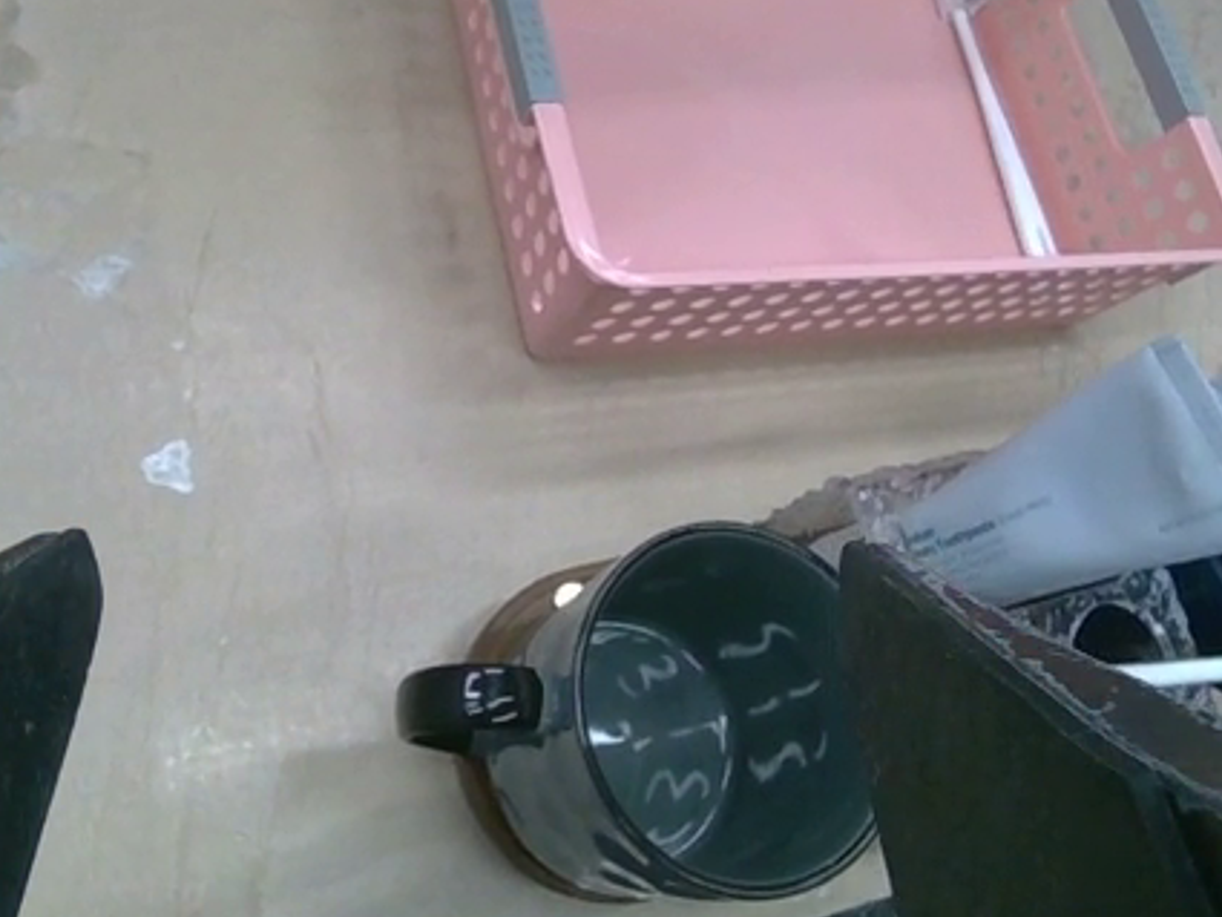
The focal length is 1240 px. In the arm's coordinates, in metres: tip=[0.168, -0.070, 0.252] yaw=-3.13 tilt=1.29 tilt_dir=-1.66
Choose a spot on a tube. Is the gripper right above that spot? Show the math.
Tube: at (1122, 487)
Where the gripper would land: (224, 780)
Gap right in the image: about 0.181 m
Gap up in the image: about 0.054 m
Image right, in the arm's axes = (cos(yaw), sin(yaw)) = (cos(-3.13), sin(-3.13)) = (-1.000, -0.012)
Image up, in the arm's axes = (-sin(yaw), cos(yaw)) = (0.012, -1.000)
Move = gap right * image right + gap up * image up = 0.181 * (-1.000, -0.012) + 0.054 * (0.012, -1.000) = (-0.180, -0.056) m
Goal = tip + move = (0.168, -0.070) + (-0.180, -0.056) = (-0.012, -0.126) m
Length of the move = sqrt((-0.180)^2 + (-0.056)^2) = 0.189 m
Lined up (within 0.02 m)? 0.189 >= 0.02, so no
